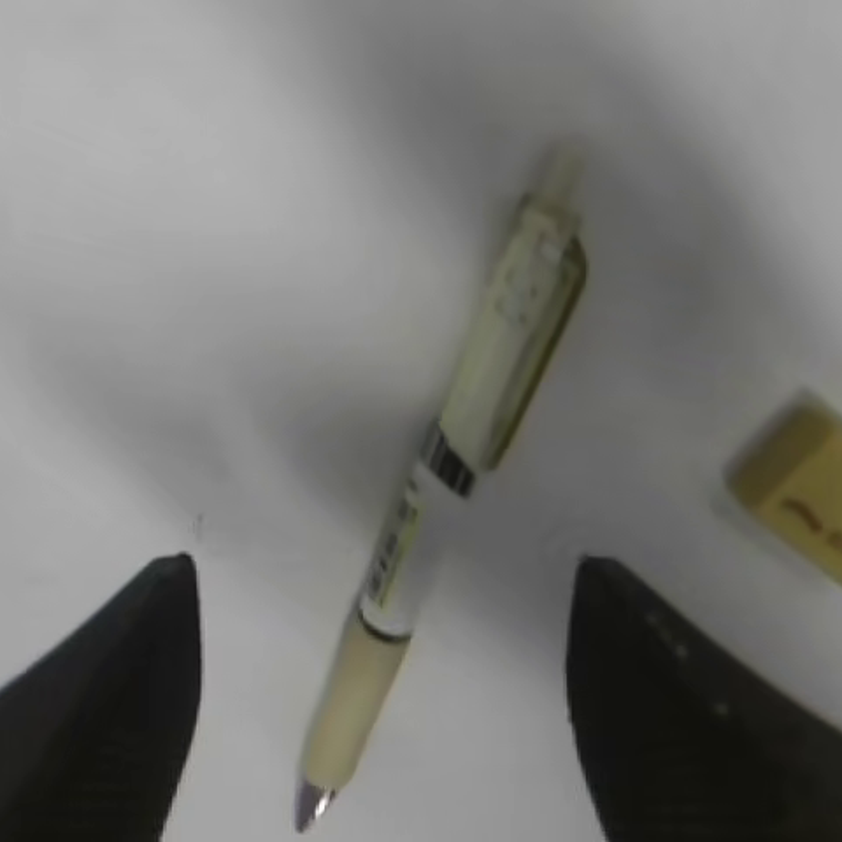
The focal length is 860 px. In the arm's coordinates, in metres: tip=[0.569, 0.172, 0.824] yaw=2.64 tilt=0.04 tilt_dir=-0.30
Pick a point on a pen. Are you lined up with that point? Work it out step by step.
Pen: pixel (460, 467)
Going straight down, the gripper lands at: (390, 477)
Error right in the image ≈ 0.013 m
Error up in the image ≈ 0.006 m
Image right, in the arm's axes = (cos(yaw), sin(yaw)) = (cos(2.64), sin(2.64)) = (-0.877, 0.481)
Image up, in the arm's axes = (-sin(yaw), cos(yaw)) = (-0.481, -0.877)
Move = error right · image right + error up · image up = 0.013 · (-0.877, 0.481) + 0.006 · (-0.481, -0.877) = (-0.014, 0.001) m
Target = tip + move = (0.569, 0.172) + (-0.014, 0.001) = (0.555, 0.173) m
Length of the move = √((-0.014)² + 0.001²) = 0.014 m
Lined up (within 0.02 m)? 0.014 < 0.02, so yes
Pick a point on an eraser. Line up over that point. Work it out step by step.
Eraser: pixel (832, 521)
Going straight down, the gripper lands at: (390, 477)
Error right in the image ≈ 0.079 m
Error up in the image ≈ -0.003 m
Image right, in the arm's axes = (cos(yaw), sin(yaw)) = (cos(2.64), sin(2.64)) = (-0.877, 0.481)
Image up, in the arm's axes = (-sin(yaw), cos(yaw)) = (-0.481, -0.877)
Move = error right · image right + error up · image up = 0.079 · (-0.877, 0.481) + (-0.003) · (-0.481, -0.877) = (-0.068, 0.041) m
Target = tip + move = (0.569, 0.172) + (-0.068, 0.041) = (0.501, 0.213) m
Length of the move = √((-0.068)² + 0.041²) = 0.079 m
Lined up before the move (within 0.02 m)? 0.079 ≥ 0.02, so no
